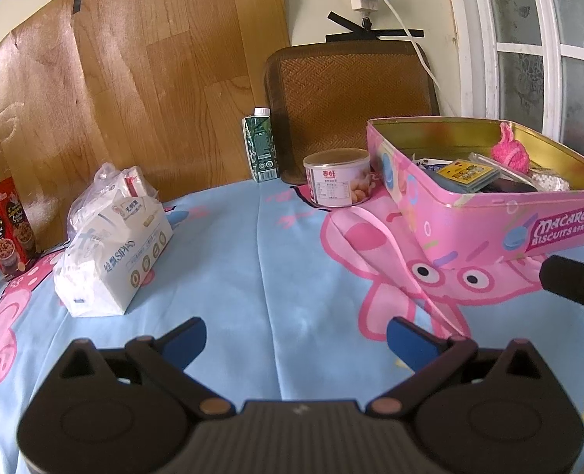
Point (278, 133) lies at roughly 20.9 inches from the camera.
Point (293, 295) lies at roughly 8.9 inches from the camera.
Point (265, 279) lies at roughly 9.8 inches from the camera.
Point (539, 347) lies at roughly 5.2 inches from the camera.
